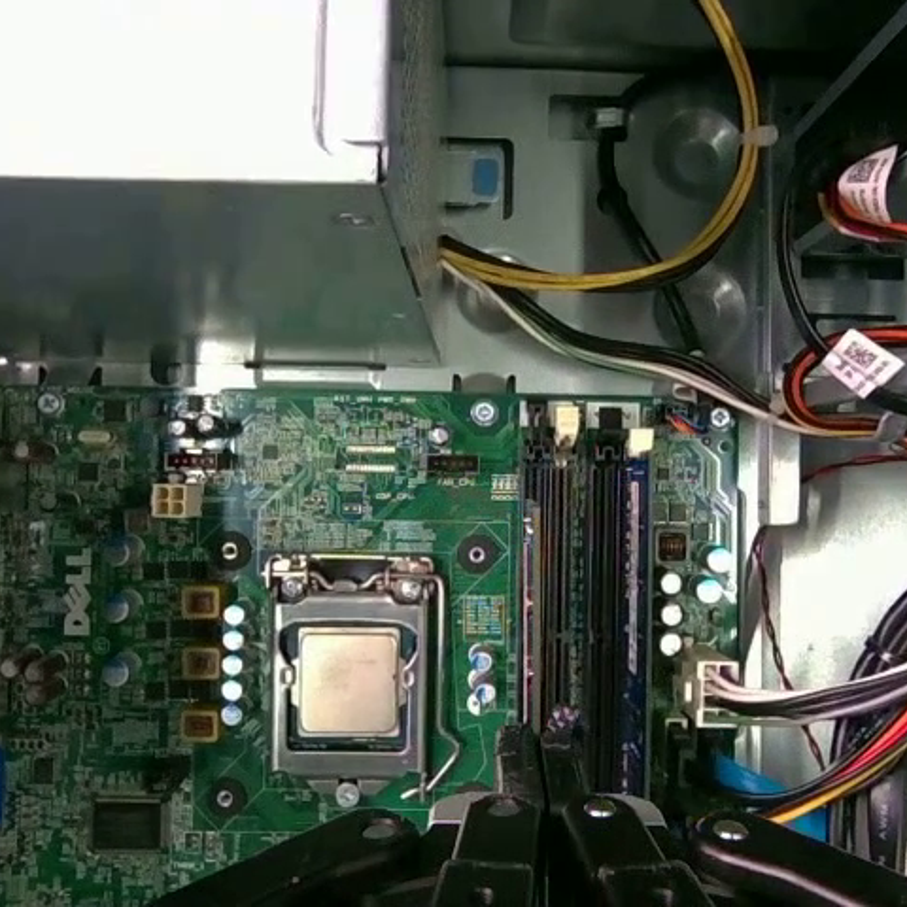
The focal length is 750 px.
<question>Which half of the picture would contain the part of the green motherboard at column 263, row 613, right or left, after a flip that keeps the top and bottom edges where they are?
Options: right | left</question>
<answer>right</answer>
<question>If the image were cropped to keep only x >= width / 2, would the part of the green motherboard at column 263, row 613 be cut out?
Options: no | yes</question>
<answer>yes</answer>
